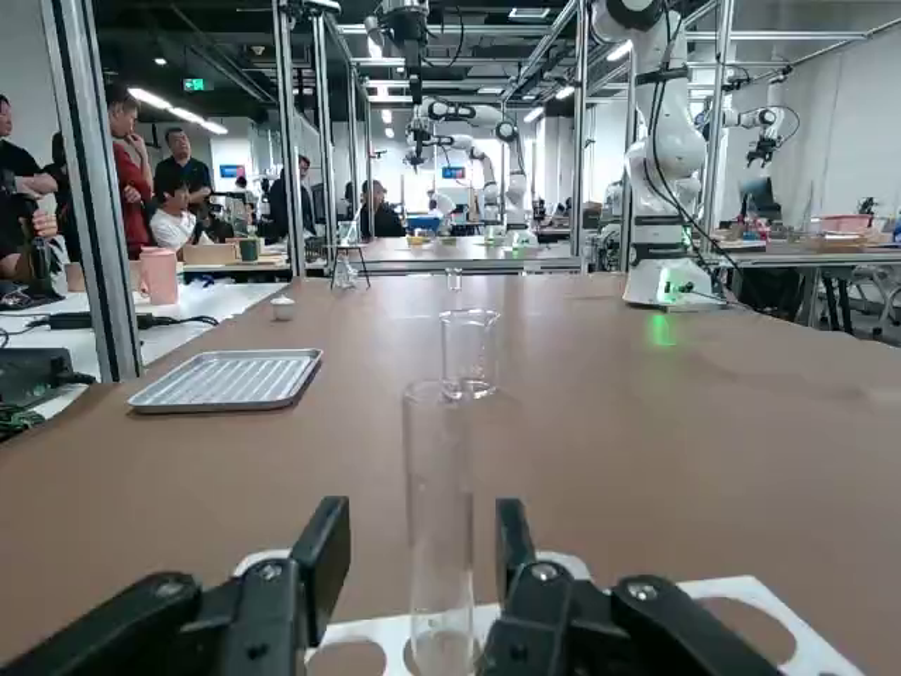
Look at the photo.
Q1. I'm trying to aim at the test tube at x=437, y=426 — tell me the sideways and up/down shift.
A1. 0.005 meters right / 0.034 meters up

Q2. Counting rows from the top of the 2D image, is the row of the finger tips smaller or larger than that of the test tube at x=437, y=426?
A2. larger

